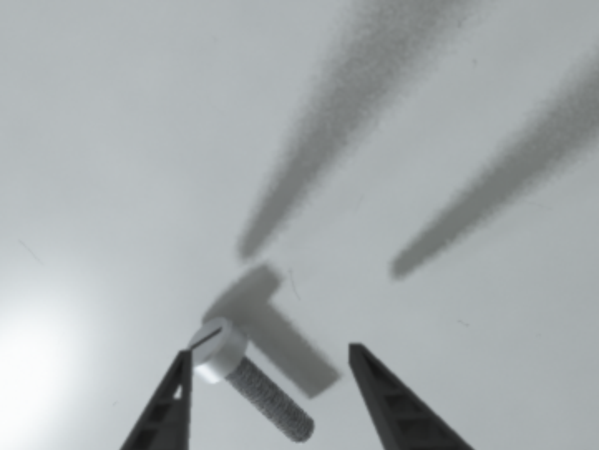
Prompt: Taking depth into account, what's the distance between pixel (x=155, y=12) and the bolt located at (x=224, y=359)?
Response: approx. 2.9 in

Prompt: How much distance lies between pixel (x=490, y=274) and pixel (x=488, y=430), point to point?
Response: approx. 2.0 in

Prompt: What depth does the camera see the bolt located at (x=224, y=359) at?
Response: approx. 4.6 in

